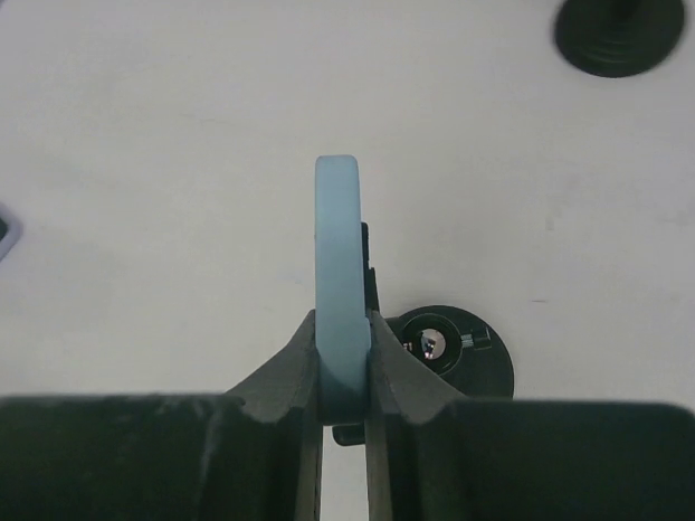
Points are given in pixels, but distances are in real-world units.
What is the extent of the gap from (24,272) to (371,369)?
1.742ft

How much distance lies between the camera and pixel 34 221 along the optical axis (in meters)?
0.501

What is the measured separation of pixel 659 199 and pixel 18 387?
617mm

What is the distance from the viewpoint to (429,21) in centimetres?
46.2

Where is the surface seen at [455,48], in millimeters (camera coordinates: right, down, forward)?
(110, -215, 444)

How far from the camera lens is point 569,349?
0.330 meters

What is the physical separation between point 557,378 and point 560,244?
0.357 ft

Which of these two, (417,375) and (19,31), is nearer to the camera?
(417,375)

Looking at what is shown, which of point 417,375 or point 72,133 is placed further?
point 72,133

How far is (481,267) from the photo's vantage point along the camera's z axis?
0.366m

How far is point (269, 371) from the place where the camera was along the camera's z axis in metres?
0.092

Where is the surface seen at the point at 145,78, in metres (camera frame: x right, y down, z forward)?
(-0.248, -0.223, 0.537)

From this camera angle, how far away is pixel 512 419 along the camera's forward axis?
0.108ft

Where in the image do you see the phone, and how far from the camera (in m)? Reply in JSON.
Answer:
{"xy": [339, 250], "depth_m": 0.106}

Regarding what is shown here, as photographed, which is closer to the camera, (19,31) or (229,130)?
(229,130)

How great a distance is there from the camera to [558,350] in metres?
0.332

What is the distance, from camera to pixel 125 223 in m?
0.470

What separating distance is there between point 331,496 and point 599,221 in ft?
1.014
